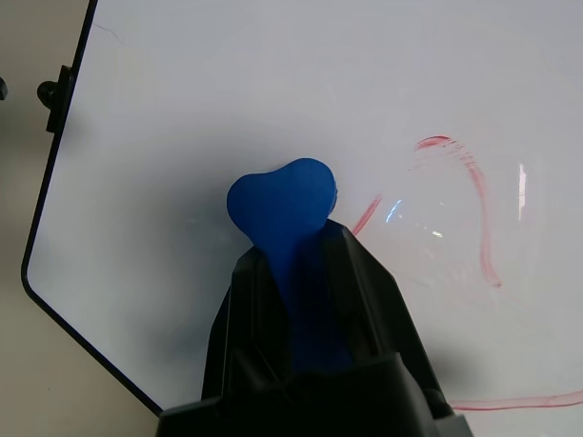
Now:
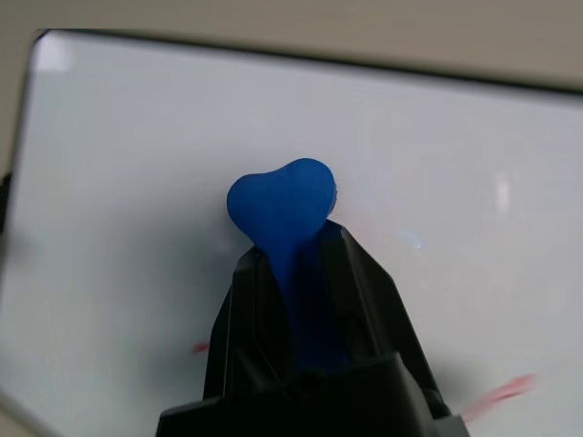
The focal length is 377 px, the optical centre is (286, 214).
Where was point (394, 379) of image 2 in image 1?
on the gripper
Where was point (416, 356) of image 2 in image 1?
on the gripper
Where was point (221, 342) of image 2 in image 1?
on the gripper
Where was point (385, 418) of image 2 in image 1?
on the gripper
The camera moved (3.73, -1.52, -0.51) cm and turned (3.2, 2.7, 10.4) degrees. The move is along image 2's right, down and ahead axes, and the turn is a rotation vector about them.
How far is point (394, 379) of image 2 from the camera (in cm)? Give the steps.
Match in image 1: it moves with the camera, so can't triangulate
Estimated depth ≈ 6.2 cm
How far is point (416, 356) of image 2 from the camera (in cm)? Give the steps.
Match in image 1: it moves with the camera, so can't triangulate
Estimated depth ≈ 7.9 cm
